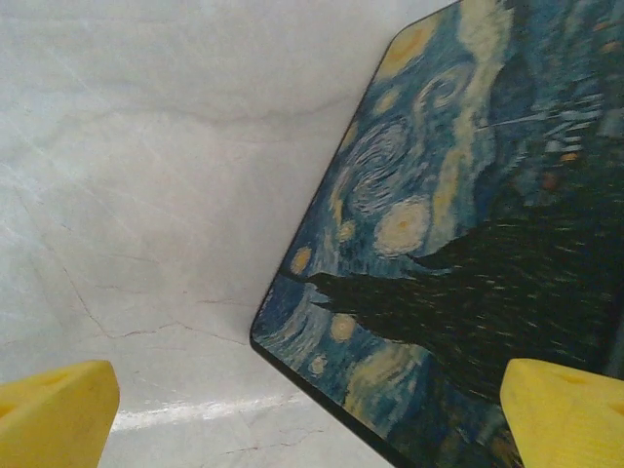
The spot at pixel (504, 421) vs the spot at pixel (41, 54): is the first one farther from the camera?
No
depth from camera for the spot at pixel (495, 178)
Use cm. Digits only.
15.0
Any idea how far the spot at pixel (495, 178) is from the spot at pixel (546, 387)? Use cm. Digits only.
9.4
What is the distance between the camera and the spot at pixel (217, 185)? Use cm. Digits only.
22.3
